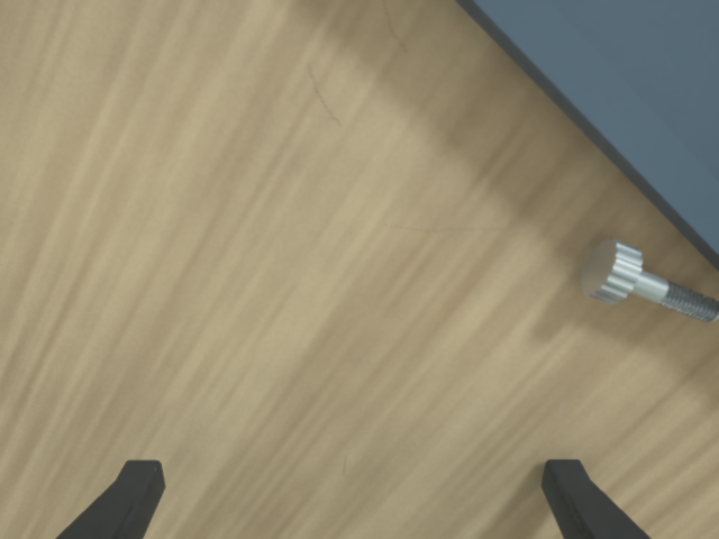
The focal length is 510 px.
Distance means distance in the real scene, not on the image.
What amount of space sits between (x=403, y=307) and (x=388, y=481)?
4.8cm

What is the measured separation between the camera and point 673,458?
0.383 ft

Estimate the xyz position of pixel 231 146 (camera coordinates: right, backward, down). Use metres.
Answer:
(-0.026, -0.104, -0.025)

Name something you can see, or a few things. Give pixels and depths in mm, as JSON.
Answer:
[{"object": "bolt", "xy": [625, 275], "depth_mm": 92}]

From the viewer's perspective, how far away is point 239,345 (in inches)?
4.69

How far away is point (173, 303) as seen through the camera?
0.117 m

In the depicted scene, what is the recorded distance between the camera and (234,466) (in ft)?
0.430

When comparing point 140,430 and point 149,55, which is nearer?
point 149,55

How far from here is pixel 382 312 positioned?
0.369 ft

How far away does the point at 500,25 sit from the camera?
81 mm

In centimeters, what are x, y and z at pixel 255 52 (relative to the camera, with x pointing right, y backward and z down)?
(-2.0, -9.8, -4.2)

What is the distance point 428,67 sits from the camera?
0.312 feet

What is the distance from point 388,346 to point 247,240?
0.129ft

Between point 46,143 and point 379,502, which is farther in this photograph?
point 379,502

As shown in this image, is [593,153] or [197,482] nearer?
[593,153]

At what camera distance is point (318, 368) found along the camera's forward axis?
0.390 feet

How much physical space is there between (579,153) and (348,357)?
6.5 centimetres

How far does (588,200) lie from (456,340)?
4.0 cm
